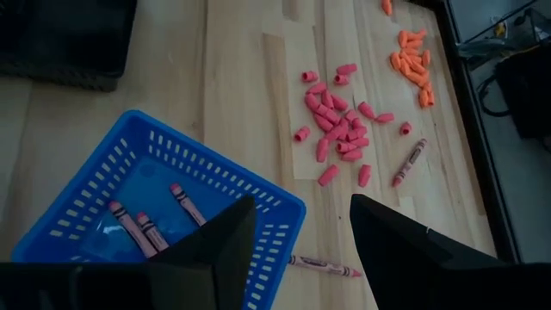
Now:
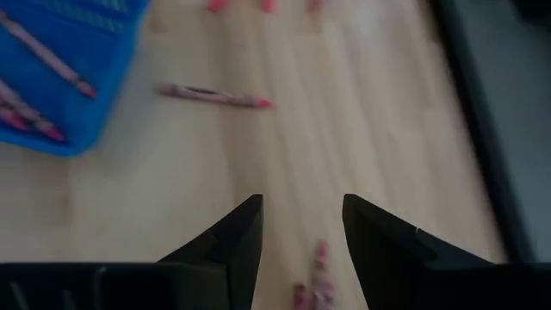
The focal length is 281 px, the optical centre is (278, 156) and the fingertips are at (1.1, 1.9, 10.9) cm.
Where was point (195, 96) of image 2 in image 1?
[306, 266]
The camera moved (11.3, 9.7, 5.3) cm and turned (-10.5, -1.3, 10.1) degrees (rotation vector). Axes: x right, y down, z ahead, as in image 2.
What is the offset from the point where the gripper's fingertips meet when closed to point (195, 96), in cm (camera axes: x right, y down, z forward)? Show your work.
Same point in image 1: (306, 266)
Lens distortion: small
With the camera's turn undone = (306, 266) rotated by (10.5, 1.3, -10.1) degrees = (324, 204)
Disparity in x = 324 - 195 = 129 px
Pixels from centre = 324 - 278 = 46 px
Depth = (focal length * move right - pixels from centre * move ahead) / disparity = (281 * 11.3 - 46 * 5.3) / 129 = (3175.3 - 243.8) / 129 = 2931.5 / 129 = 22.7 cm
Right of the camera = (x - centre x) * depth / focal length = (195 - 278) * 22.7 / 281 = -6.7 cm
Down from the camera = (y - centre y) * depth / focal length = (96 - 156) * 22.7 / 281 = -4.8 cm
Offset = (right, down, depth) - fingertips = (-6.7, -4.8, 22.7) - (1.1, 1.9, 10.9) = (-7.8, -6.7, 11.8) cm
Would closing now pinch that exact spot? no
